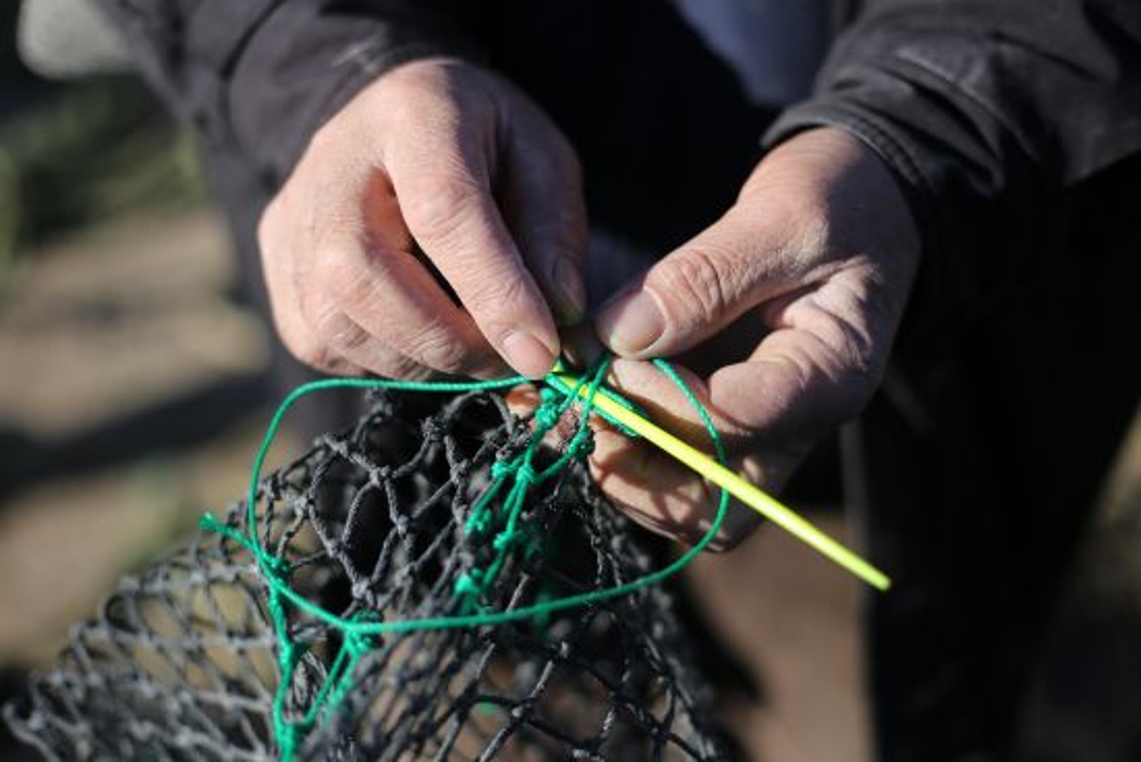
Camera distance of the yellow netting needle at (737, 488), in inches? Approximately 22in.
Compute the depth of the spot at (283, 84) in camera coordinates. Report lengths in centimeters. 69cm.
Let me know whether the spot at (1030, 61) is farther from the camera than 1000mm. no
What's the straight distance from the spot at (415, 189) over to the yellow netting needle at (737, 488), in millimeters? roughly 144mm
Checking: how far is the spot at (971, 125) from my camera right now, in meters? Approximately 0.65m.
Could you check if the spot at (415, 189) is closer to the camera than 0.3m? no
